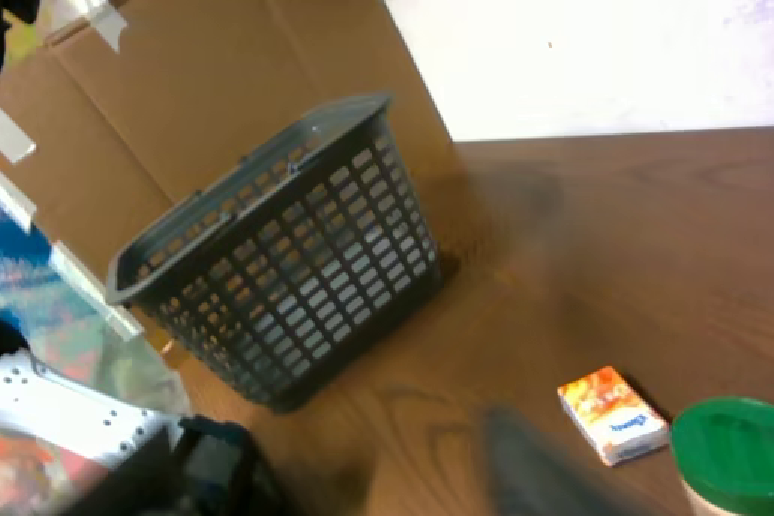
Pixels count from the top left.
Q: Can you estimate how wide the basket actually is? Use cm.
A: 35.1
